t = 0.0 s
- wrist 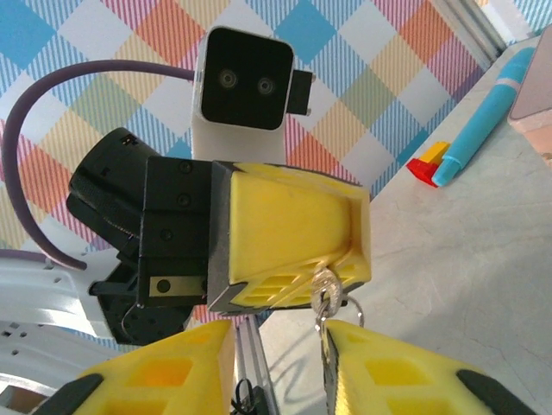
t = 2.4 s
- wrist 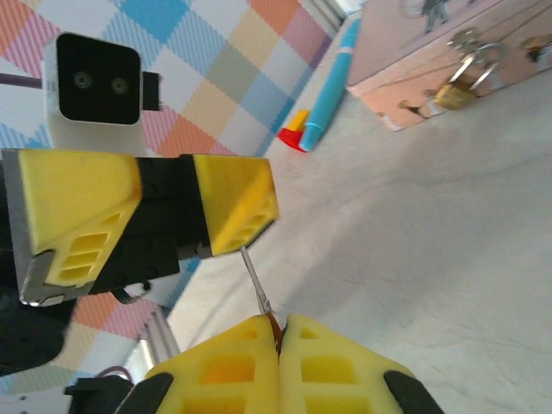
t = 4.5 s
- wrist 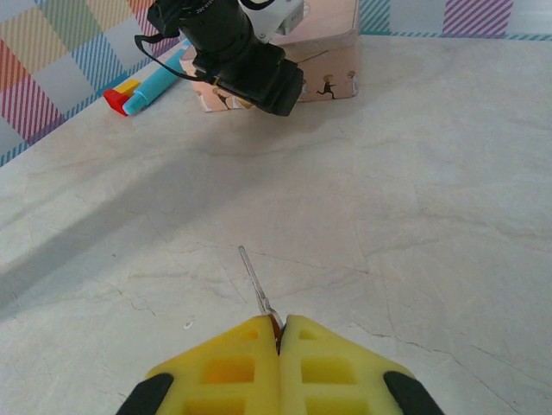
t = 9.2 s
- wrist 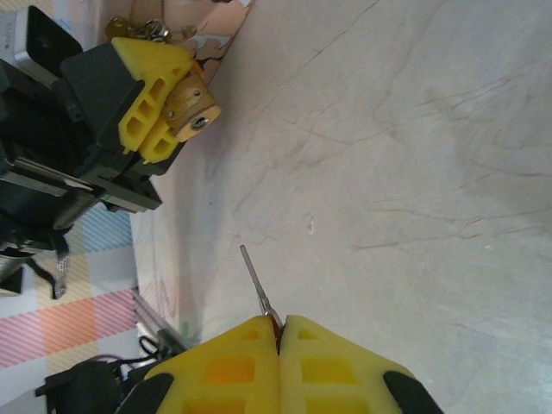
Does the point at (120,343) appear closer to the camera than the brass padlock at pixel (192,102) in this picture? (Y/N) N
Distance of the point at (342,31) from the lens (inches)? 6.1 in
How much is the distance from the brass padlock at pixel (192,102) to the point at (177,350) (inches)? 14.6 in
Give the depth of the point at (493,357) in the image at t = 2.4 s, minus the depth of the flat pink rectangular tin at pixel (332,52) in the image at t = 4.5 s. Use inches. -7.2 in
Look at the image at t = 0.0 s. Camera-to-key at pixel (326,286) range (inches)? 3.8 in
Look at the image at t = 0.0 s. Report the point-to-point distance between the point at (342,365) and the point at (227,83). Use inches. 5.1 in
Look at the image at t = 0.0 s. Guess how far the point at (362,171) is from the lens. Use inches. 27.4 in
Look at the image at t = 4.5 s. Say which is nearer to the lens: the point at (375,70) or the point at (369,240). The point at (369,240)
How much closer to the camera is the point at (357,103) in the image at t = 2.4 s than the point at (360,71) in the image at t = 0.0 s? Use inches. 6.2 in
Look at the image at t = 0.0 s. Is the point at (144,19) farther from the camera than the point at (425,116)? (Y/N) N
